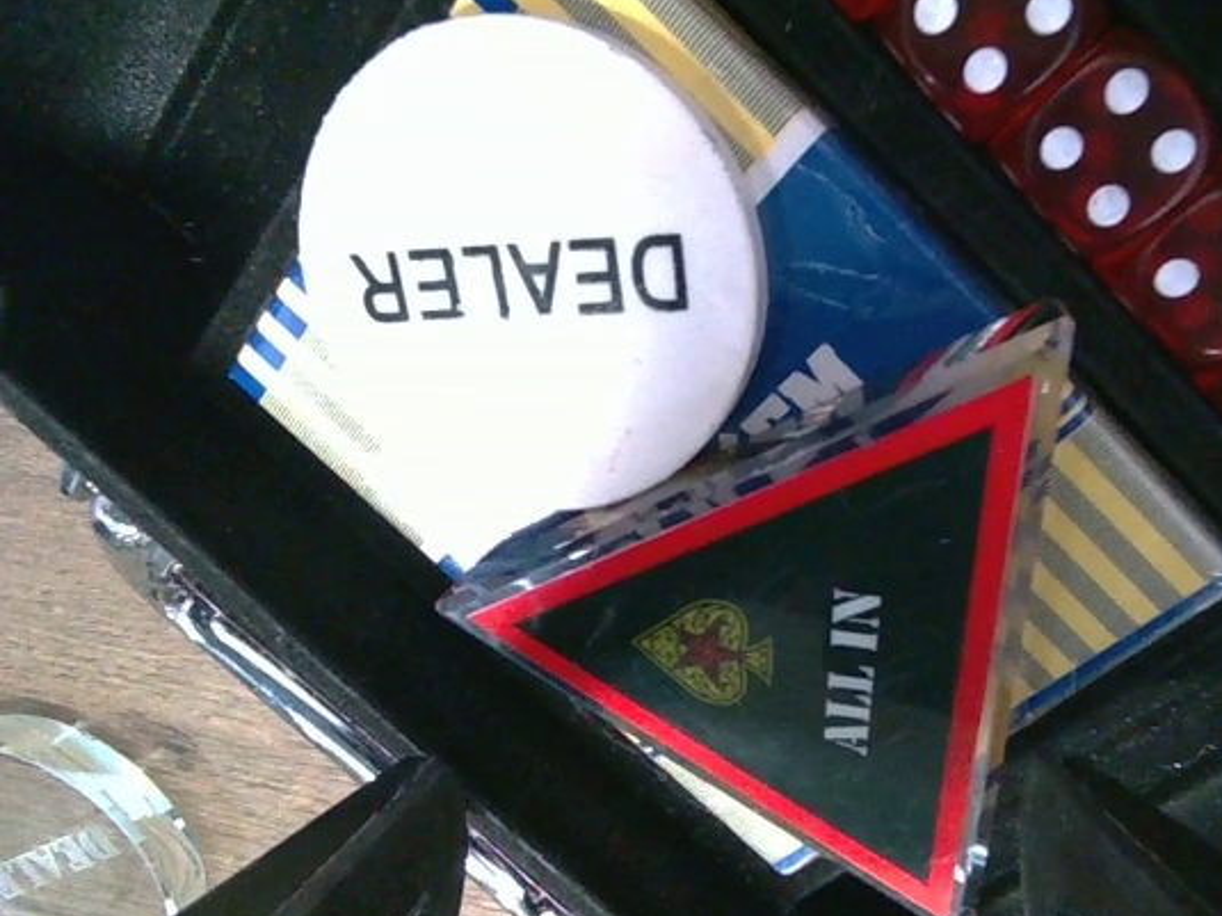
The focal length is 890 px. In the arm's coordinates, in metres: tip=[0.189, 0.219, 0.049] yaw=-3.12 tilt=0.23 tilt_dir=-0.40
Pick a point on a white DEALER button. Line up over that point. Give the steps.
White DEALER button: pixel (531, 284)
Spot straight below the gripper: (743, 802)
Error right in the picture ≈ -0.021 m
Error up in the picture ≈ 0.054 m
Picture right, in the arm's axes = (cos(yaw), sin(yaw)) = (cos(-3.12), sin(-3.12)) = (-1.000, -0.022)
Picture up, in the arm's axes = (-sin(yaw), cos(yaw)) = (0.022, -1.000)
Move = error right * picture right + error up * picture up = -0.021 * (-1.000, -0.022) + 0.054 * (0.022, -1.000) = (0.022, -0.054) m
New position = tip + move = (0.189, 0.219) + (0.022, -0.054) = (0.211, 0.165) m
Length of the move = sqrt(0.022^2 + (-0.054)^2) = 0.058 m
Lined up before the move (within 0.02 m)? 0.058 >= 0.02, so no
